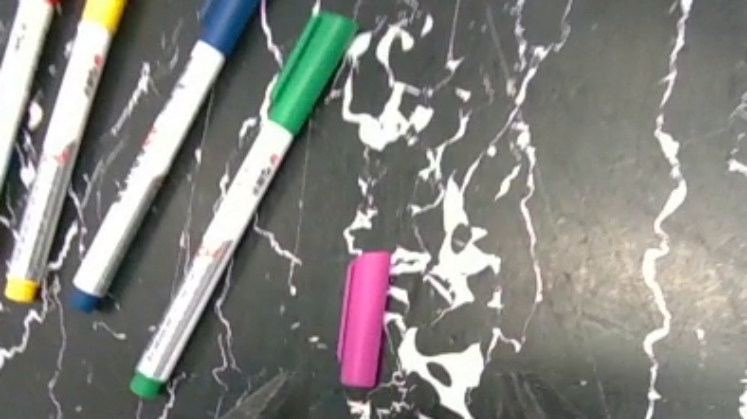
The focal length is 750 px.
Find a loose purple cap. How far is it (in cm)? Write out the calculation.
Pixel: (366, 319)
Edge pixels: (356, 389), (369, 251)
Apparent size = sqrt((369 - 356)^2 + (389 - 251)^2) = 139 px
True size: about 4.2 cm
Depth = focal length * true size / apparent size = 750 * 4.2 / 139 = 22.7 cm
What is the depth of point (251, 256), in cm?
24.9
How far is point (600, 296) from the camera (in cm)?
22.4
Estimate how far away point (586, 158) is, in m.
0.23
